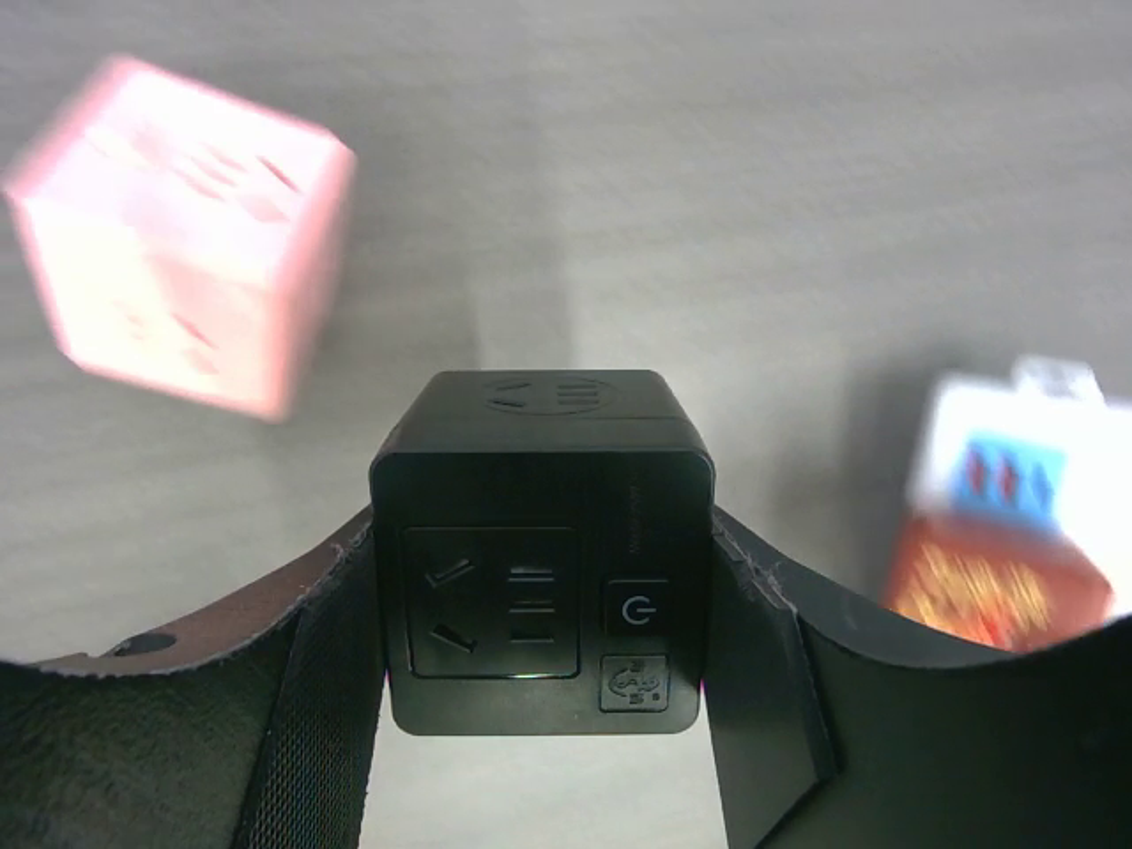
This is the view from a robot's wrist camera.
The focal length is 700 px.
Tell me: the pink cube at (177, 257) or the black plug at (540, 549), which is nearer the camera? The black plug
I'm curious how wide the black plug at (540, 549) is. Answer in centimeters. 5.8 cm
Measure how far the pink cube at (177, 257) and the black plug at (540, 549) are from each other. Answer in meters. 0.107 m
